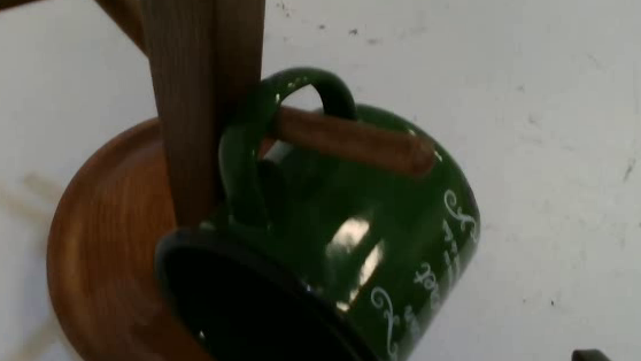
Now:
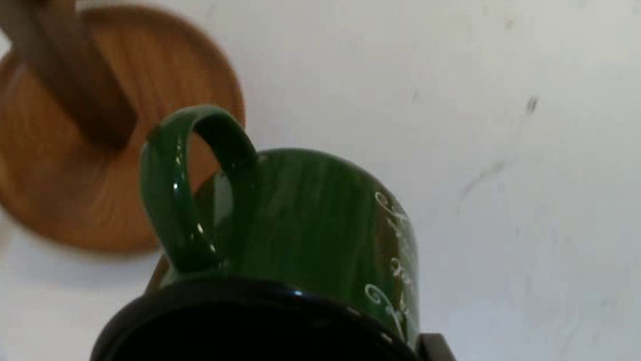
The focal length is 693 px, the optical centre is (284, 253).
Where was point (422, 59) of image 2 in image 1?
[568, 258]
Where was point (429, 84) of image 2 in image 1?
[573, 289]
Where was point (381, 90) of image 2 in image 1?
[518, 281]
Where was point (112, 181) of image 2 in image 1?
hidden
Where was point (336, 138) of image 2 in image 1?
[457, 324]
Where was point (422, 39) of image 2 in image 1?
[571, 236]
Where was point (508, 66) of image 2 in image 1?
out of view
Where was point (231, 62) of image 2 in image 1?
hidden
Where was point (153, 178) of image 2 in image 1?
moved
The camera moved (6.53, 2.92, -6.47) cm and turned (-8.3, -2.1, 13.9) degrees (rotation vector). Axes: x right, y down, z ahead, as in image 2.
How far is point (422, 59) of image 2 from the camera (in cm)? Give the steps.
Match in image 1: (568, 258)
Lens distortion: small
Corrected for the turn = (568, 258) rotated by (8.3, 2.1, -13.9) degrees = (583, 83)
Shift in x = 583 - 422 = 161 px
Pixels from centre = 583 - 284 = 299 px
Depth = (focal length · move right - pixels from centre · move ahead) / shift = (693 · 6.53 - 299 · (-6.47)) / 161 = (4525.29 - (-1934.53)) / 161 = 6459.82 / 161 = 40.1 cm
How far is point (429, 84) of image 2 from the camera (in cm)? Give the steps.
Match in image 1: (573, 289)
Lens distortion: small
Corrected for the turn = (573, 289) rotated by (8.3, 2.1, -13.9) degrees = (594, 113)
Shift in x = 594 - 429 = 165 px
Pixels from centre = 594 - 284 = 310 px
Depth = (focal length · move right - pixels from centre · move ahead) / shift = (693 · 6.53 - 310 · (-6.47)) / 165 = (4525.29 - (-2005.7)) / 165 = 6530.99 / 165 = 39.6 cm
